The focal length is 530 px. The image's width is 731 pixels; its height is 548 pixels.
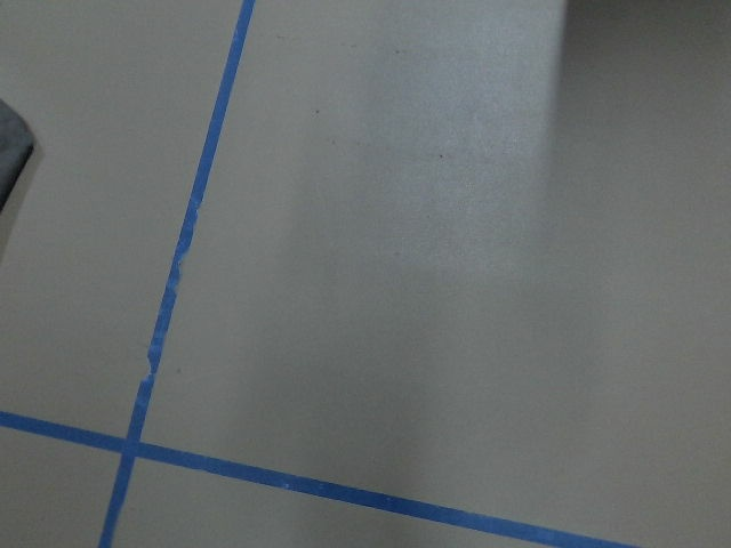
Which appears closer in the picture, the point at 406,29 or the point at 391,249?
the point at 391,249

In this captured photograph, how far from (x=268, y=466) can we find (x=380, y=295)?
139 mm

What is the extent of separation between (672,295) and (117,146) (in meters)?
0.422

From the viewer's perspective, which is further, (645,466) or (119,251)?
(119,251)

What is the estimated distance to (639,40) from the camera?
0.396 m

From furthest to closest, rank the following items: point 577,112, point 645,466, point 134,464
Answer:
1. point 577,112
2. point 134,464
3. point 645,466

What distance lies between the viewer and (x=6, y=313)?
0.392m

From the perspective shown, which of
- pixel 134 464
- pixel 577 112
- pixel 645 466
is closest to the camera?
pixel 645 466

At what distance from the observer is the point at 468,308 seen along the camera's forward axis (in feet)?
1.205

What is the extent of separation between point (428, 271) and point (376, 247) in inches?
1.63

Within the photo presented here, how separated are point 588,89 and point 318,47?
8.21 inches

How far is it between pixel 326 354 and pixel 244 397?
6.4cm

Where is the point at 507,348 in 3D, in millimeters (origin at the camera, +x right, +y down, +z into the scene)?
(96, 52, 360)

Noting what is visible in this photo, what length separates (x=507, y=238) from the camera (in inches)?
14.76

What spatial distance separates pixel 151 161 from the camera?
408 mm

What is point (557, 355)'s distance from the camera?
35.7 cm

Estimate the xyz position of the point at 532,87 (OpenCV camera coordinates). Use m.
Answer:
(0.124, -0.139, 0.395)

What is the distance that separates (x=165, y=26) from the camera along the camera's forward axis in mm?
430

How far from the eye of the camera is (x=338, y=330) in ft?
1.218

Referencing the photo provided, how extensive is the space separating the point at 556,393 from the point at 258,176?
263mm

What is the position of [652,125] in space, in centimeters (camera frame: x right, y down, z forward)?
(20.8, -10.7, 38.3)

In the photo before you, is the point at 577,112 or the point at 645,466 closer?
the point at 645,466

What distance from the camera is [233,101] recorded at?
412 mm
